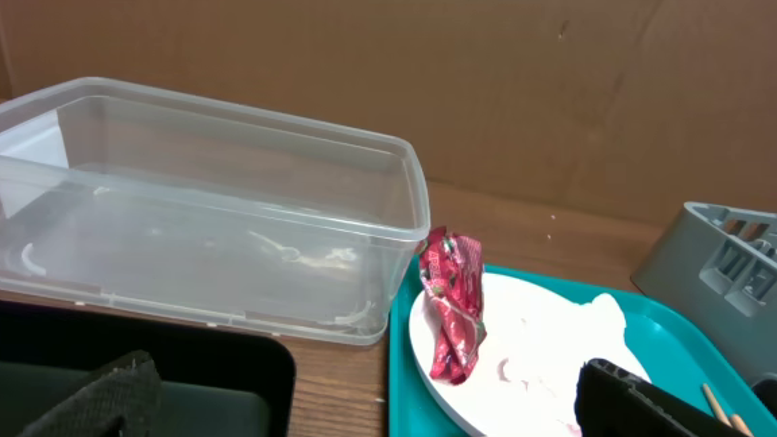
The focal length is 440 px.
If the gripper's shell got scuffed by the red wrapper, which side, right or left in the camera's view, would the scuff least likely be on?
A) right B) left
B
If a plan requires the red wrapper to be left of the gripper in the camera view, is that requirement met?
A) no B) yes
A
